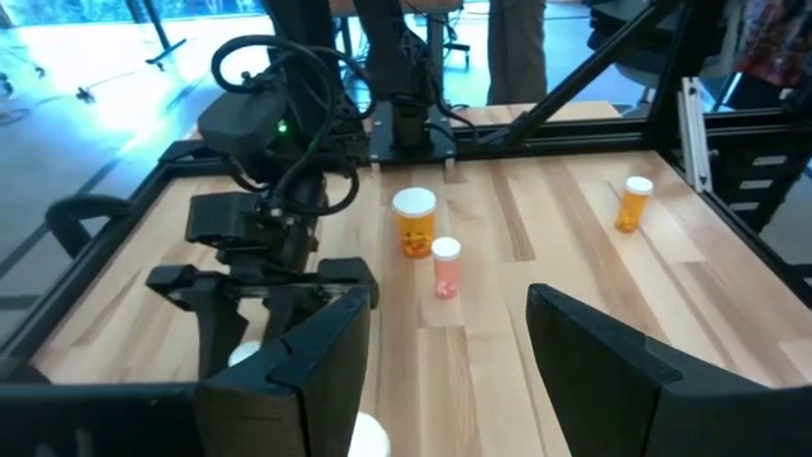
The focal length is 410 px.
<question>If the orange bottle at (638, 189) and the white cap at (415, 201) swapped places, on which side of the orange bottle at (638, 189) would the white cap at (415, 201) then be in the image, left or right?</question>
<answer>right</answer>
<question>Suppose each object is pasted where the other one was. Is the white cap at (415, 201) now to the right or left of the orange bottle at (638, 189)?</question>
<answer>right</answer>
